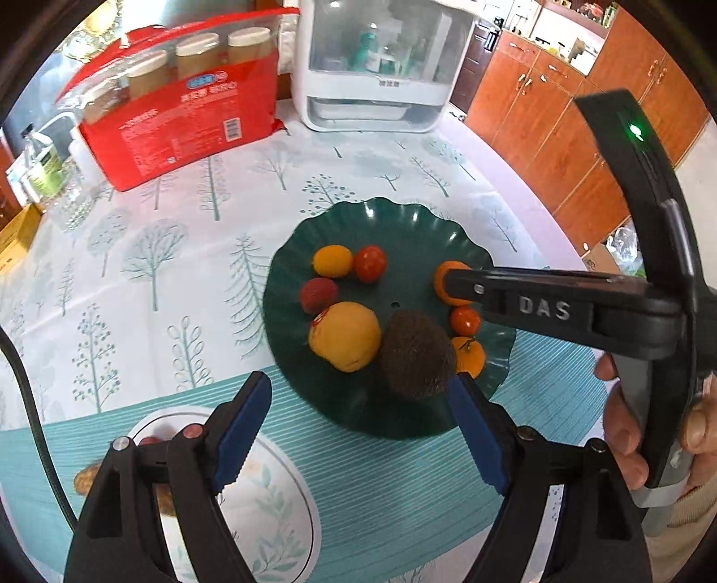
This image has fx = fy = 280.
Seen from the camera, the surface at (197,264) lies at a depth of 0.255 m.
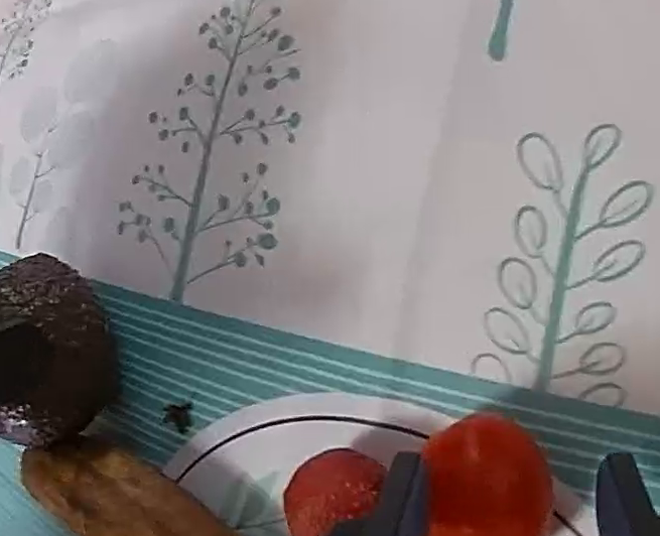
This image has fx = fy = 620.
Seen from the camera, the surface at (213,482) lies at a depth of 0.189 m.
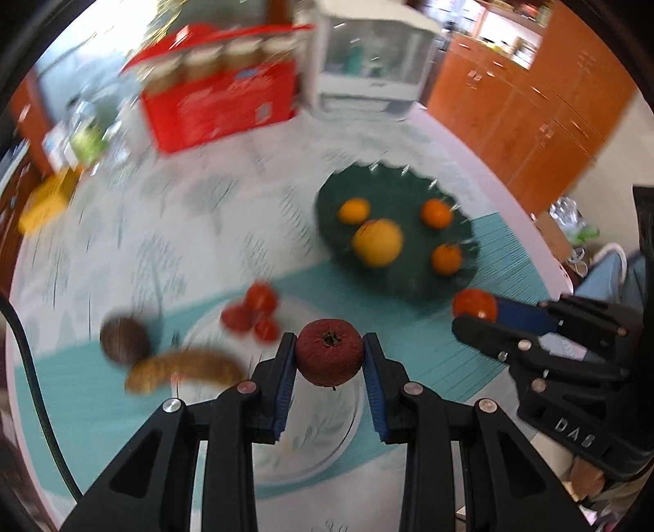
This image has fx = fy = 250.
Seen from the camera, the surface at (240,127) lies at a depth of 0.404 m.
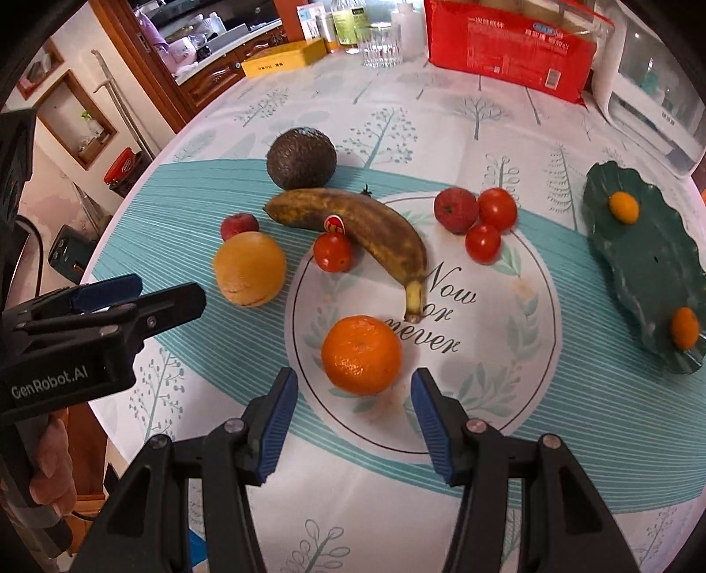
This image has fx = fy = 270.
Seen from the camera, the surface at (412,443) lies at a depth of 0.148 m.
